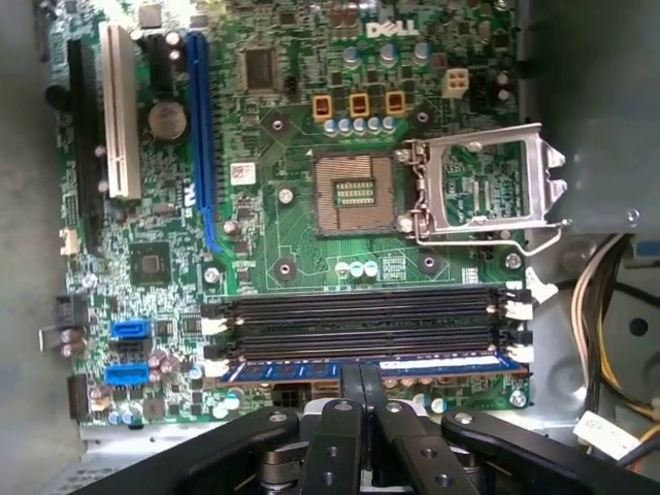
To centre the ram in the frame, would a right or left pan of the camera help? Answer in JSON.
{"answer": "right"}
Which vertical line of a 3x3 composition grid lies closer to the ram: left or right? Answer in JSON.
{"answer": "right"}
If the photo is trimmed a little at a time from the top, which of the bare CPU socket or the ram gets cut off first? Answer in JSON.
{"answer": "the bare CPU socket"}
